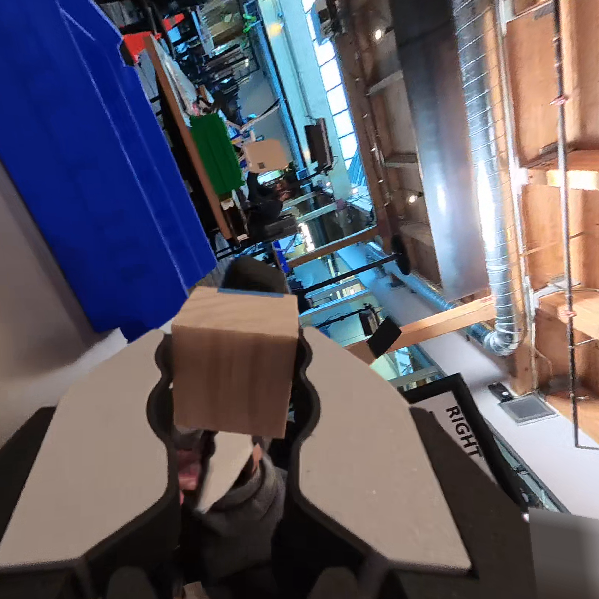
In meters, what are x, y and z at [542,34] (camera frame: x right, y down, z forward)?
(1.829, -1.991, 3.873)

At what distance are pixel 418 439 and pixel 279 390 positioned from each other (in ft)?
0.169

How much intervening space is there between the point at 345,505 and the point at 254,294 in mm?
93

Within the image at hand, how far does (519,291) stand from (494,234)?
25.78 inches

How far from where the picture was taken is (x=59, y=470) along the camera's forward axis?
6.5cm

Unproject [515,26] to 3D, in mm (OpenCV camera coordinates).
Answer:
(1692, -2146, 4013)

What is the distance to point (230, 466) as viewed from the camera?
0.206 m

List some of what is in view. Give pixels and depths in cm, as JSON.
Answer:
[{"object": "wooden cube", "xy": [233, 376], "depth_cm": 12.3}]

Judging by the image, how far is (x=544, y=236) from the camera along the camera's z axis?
14.708ft

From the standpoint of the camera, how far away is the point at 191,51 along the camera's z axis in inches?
205.75

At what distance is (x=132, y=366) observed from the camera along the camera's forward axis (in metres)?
0.098

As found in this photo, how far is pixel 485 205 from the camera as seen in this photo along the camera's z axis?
406.7 cm

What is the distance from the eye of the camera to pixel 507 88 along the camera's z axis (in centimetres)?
374.3

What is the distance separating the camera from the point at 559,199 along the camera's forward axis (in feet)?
13.906
